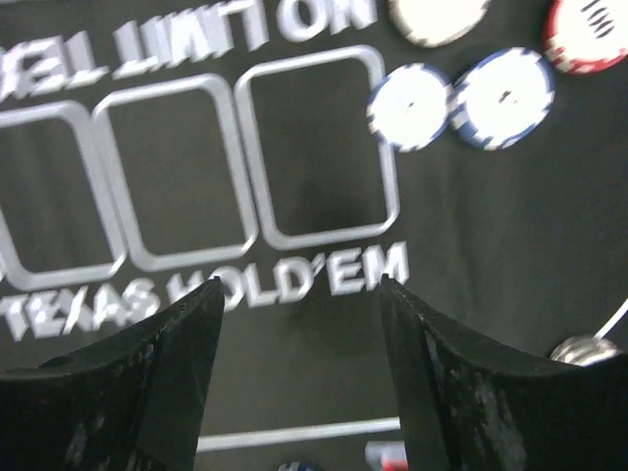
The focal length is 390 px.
Of the two, point x=428, y=20 and point x=272, y=310, the one nearest the camera is point x=428, y=20.
Of the two, point x=177, y=232 and point x=492, y=142, the one nearest the camera is point x=492, y=142.
Of the two, point x=474, y=453 and point x=301, y=141, the one nearest the camera is point x=474, y=453.
